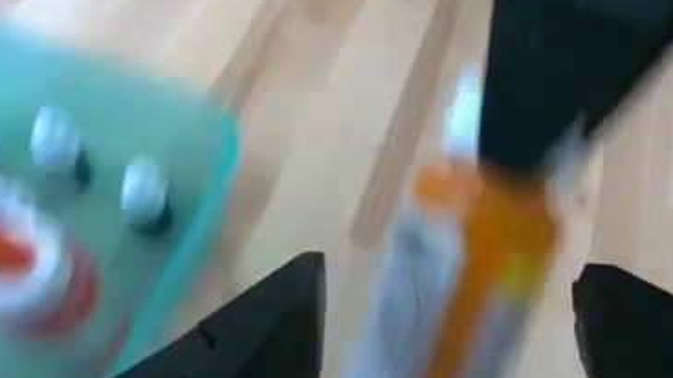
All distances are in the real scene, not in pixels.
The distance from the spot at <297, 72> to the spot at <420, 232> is 255mm.
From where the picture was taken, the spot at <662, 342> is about 74mm away.
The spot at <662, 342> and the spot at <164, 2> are 355mm apart.
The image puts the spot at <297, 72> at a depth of 357mm.
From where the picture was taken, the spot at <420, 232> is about 117mm away.
